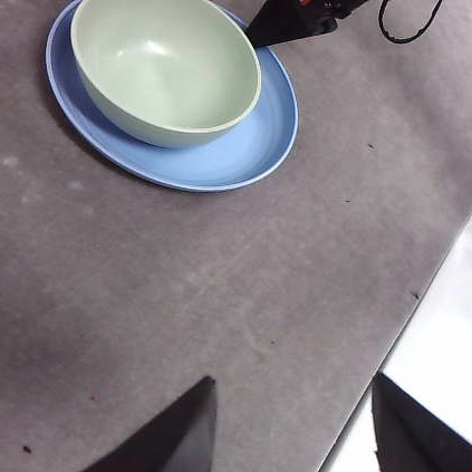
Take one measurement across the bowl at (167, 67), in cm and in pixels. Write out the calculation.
Real size ≈ 13.8 cm
Edge pixels: (79, 73), (260, 73)
Apparent size = 260 − 79 = 181 px
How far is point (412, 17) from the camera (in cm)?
64.8
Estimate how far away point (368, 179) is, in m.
0.496
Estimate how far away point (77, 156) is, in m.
0.371
